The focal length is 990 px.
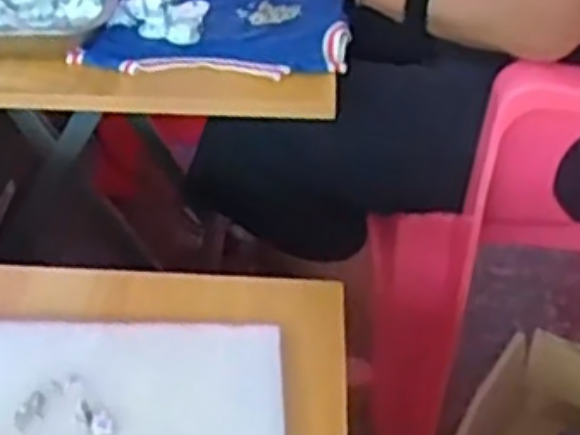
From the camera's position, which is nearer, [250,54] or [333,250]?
[250,54]

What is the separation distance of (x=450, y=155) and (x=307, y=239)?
218 mm

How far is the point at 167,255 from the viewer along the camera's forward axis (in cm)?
138.0

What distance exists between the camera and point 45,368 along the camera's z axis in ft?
1.986

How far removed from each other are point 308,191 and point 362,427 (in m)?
0.379

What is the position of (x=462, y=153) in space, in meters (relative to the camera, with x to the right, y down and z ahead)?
(0.165, -0.063, 0.990)

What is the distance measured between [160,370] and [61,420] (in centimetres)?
7.1

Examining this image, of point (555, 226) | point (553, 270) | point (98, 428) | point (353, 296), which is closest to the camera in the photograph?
point (98, 428)

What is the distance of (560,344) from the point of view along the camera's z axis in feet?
2.872

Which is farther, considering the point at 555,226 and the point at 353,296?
the point at 353,296

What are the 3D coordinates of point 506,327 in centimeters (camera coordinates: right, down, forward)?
(27.7, 14.1, 134.0)

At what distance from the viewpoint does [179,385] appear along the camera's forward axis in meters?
0.600

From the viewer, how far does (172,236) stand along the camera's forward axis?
1.377 m

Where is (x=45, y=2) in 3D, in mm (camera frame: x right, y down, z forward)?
(-238, -210, 939)

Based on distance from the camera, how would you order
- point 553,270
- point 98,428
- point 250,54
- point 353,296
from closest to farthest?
point 98,428 → point 250,54 → point 353,296 → point 553,270

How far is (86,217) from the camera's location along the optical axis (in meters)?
1.157

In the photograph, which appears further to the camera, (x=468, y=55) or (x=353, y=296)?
(x=353, y=296)

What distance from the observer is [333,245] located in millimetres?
1144

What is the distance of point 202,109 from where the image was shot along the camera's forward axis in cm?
90.2

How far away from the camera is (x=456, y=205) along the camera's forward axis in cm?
106.4

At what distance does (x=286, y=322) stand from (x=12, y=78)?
0.418 metres

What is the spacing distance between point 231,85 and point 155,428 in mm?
421

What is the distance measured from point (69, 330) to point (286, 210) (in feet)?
1.604
